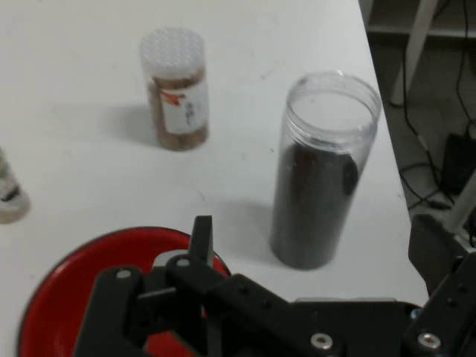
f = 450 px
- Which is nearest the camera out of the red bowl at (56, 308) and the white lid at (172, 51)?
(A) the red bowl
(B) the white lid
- (A)
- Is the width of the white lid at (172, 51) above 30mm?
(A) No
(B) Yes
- (B)
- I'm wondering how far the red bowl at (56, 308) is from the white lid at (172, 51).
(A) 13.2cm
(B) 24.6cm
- (B)
